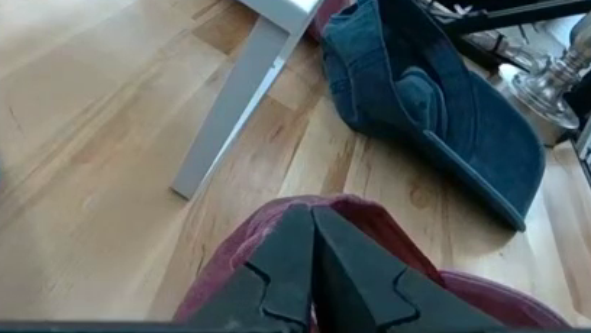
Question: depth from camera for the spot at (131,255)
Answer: About 23.4 cm.

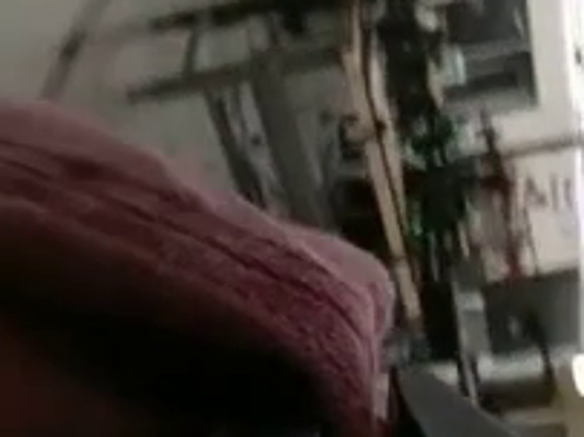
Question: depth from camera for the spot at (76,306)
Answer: About 10.0 cm.

